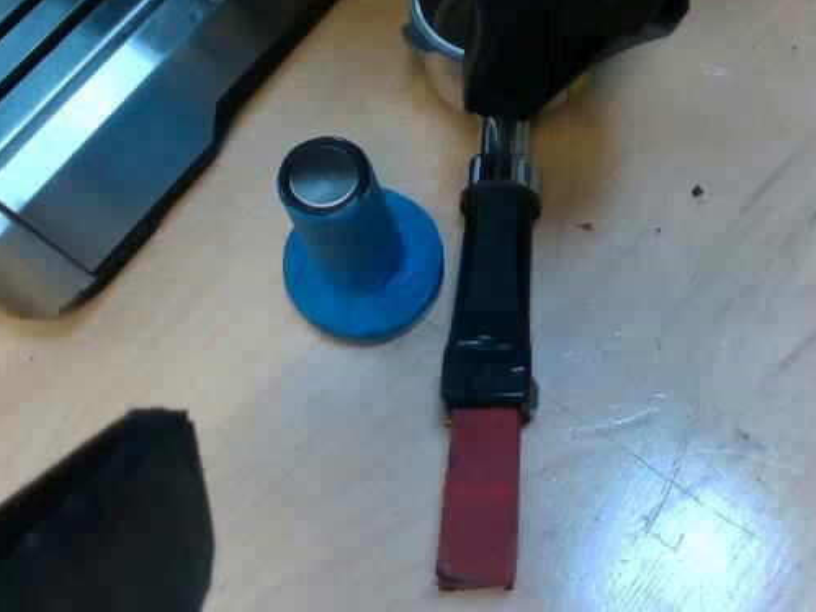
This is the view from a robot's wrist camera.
### If I want a cropped picture showing the glossy black handle without the blue tamper, should I cut from the right or left side?
left

### If I exchange the positions of the blue tamper and the glossy black handle, which way does the blue tamper travel in this photo, right or left?
right

### With pixel rows counted downward from the top edge, which has the smaller row number, the glossy black handle or the blue tamper?
the blue tamper

